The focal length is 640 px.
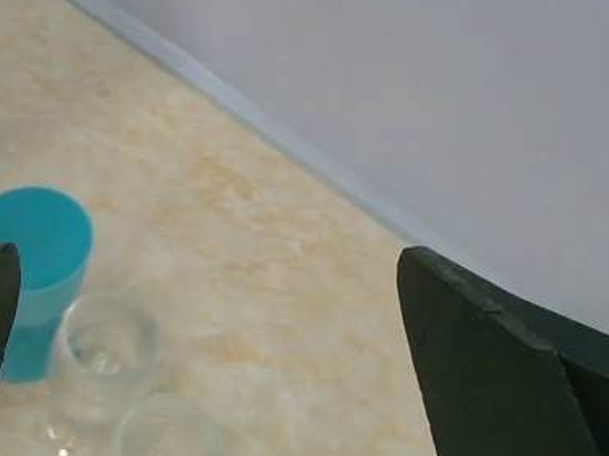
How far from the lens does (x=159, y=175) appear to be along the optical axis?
2.242 feet

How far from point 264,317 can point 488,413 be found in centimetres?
53.2

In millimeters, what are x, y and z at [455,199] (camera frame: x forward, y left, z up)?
(741, -168, 33)

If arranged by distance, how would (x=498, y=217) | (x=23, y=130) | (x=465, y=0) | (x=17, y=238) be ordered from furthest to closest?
(x=498, y=217)
(x=23, y=130)
(x=465, y=0)
(x=17, y=238)

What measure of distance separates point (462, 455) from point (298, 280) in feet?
1.820

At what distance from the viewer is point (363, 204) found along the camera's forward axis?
2.541 ft

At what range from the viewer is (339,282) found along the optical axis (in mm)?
693

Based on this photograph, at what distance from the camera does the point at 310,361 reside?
624 mm

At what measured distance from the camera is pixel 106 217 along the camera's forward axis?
62.6cm

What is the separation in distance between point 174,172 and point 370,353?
280mm

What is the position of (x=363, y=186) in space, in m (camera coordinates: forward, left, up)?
(0.781, -0.070, 0.051)

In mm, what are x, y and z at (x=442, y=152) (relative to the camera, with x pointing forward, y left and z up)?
(712, -149, 83)

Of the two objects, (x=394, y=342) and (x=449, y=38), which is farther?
(x=394, y=342)

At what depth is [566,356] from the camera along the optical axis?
89 millimetres

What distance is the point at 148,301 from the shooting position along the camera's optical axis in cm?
59.3

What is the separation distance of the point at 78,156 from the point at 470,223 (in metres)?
0.445

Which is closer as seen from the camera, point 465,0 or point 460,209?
point 465,0

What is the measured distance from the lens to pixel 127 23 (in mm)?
796

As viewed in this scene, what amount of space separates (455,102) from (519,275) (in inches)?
8.74

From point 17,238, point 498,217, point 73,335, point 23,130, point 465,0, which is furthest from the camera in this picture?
point 498,217

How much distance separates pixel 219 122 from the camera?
2.505 feet

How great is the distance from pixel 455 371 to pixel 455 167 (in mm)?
618

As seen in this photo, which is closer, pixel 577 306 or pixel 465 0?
pixel 465 0
